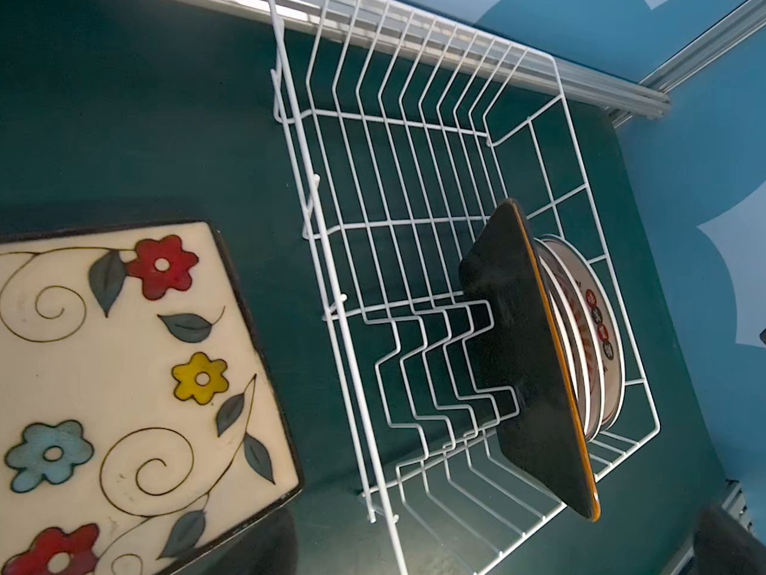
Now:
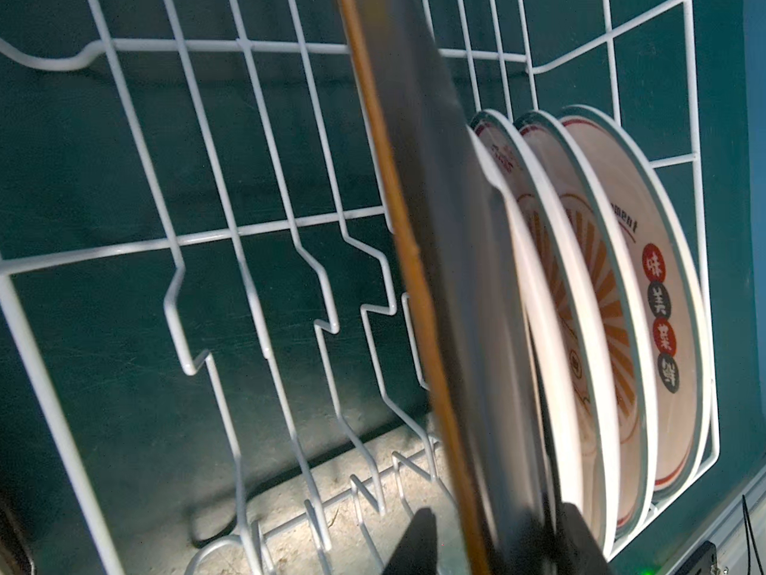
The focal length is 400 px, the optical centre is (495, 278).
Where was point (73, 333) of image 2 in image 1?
[311, 358]
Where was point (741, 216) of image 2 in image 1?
[658, 302]
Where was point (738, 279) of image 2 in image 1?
[666, 346]
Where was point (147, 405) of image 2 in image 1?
[337, 401]
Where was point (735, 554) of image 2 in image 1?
hidden
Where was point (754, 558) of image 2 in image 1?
out of view
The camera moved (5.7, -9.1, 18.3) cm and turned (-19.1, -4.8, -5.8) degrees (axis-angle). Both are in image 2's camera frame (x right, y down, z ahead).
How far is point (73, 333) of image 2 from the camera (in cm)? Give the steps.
Same point in image 1: (311, 358)
Lens distortion: small
Without the rotation = (311, 358) rotated by (19.1, 4.8, 5.8) degrees = (351, 206)
Disparity in x = 351 - 73 = 278 px
Pixels from centre = 351 - 495 = -144 px
Depth = (focal length * move right - pixels from centre * move ahead) / disparity = (400 * 5.7 - (-144) * 18.3) / 278 = (2280 - (-2635.2)) / 278 = 4915.2 / 278 = 17.7 cm
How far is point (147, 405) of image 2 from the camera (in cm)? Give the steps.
Same point in image 1: (337, 401)
Lens distortion: small, but non-square pixels can throw off triangulation
Estimated depth ~ 19.3 cm
